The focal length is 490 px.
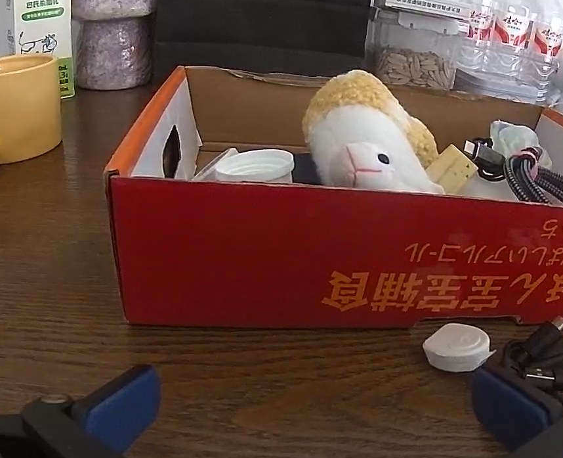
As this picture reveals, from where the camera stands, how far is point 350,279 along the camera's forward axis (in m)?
0.201

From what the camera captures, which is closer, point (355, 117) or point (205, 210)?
point (205, 210)

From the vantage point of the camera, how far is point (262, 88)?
0.381m

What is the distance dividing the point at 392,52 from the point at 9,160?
0.445 metres

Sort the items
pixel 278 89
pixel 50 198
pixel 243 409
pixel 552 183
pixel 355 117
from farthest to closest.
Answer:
1. pixel 278 89
2. pixel 50 198
3. pixel 552 183
4. pixel 355 117
5. pixel 243 409

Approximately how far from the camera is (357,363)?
201mm

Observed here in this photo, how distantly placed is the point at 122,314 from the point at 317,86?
246 millimetres

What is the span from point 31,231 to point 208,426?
18.2 cm

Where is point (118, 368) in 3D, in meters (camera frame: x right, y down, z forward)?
(-0.067, 0.056, 0.186)

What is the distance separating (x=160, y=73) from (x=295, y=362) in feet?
1.571

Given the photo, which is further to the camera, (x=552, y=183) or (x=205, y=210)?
(x=552, y=183)

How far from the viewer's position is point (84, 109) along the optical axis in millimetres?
505

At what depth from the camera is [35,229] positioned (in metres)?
0.277

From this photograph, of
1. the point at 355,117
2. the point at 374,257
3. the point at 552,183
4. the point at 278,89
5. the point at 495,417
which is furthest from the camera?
the point at 278,89

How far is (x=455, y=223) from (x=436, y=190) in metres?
0.060

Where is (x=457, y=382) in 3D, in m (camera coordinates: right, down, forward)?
(0.074, 0.065, 0.192)

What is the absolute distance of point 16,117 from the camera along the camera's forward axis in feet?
1.141

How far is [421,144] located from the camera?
292mm

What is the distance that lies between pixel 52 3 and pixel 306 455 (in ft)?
1.786

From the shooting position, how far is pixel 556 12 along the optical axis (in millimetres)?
605

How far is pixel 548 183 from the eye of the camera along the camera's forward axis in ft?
0.934

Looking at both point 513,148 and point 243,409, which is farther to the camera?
point 513,148

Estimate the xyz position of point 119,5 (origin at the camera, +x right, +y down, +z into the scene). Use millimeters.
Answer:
(-197, -267, 523)
